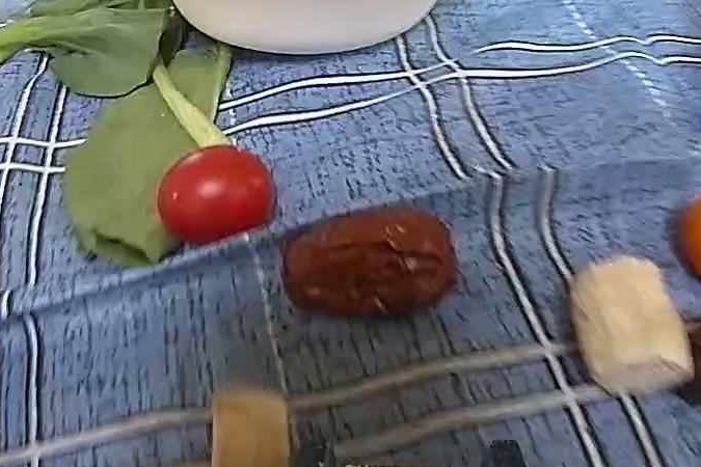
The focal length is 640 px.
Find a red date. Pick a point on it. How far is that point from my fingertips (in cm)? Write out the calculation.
Where the fingertips would meet: pixel (408, 458), depth ≈ 13.1 cm
Red date: pixel (386, 261), depth ≈ 15.6 cm
Forward = object depth - fingertip depth = 15.6 - 13.1 = 2.5 cm
Right of the fingertips ≈ -0.5 cm
Down from the fingertips ≈ -4.2 cm
Straight-line distance = √(forward² + right² + down²) = √(2.5² + (-0.5)² + (-4.2)²) = 4.9 cm
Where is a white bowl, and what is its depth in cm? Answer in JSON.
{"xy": [270, 2], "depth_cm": 19.7}
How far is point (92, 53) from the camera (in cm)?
22.3
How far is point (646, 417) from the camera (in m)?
0.156
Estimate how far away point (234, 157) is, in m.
0.172
